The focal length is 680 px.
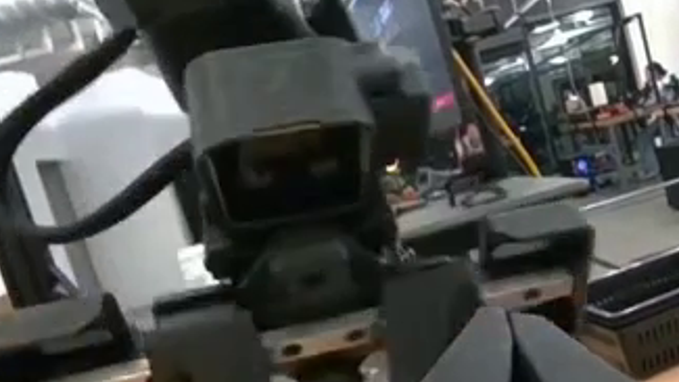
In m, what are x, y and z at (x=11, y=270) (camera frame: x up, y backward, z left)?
(-0.079, -0.722, 0.316)

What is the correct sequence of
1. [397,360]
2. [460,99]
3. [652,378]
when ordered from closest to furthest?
[397,360] < [652,378] < [460,99]

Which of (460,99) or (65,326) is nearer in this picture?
(65,326)

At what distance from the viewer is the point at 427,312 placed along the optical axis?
0.198 m

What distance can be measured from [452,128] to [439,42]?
135mm

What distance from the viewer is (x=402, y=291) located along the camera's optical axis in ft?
0.654

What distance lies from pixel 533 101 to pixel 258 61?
4673 millimetres

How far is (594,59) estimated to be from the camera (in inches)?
180.61

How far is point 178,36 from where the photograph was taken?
228 mm

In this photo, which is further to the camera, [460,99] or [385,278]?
[460,99]

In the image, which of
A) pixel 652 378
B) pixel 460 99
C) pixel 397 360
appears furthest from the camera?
pixel 460 99

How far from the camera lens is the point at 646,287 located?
652 mm

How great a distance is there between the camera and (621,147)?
4476mm

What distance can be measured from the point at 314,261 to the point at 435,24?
91.6 cm

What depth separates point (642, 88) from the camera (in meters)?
4.447

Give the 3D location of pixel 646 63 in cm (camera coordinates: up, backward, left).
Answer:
(88.3, -442.3, -210.8)

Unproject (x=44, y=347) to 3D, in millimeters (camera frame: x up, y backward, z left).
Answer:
(-45, -207, 82)

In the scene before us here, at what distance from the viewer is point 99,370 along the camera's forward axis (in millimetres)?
211

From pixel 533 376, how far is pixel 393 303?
0.391 feet

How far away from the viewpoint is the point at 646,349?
1.815 feet

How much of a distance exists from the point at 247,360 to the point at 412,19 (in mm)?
1019

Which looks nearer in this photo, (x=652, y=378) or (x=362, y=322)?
(x=362, y=322)

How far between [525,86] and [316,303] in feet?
15.448
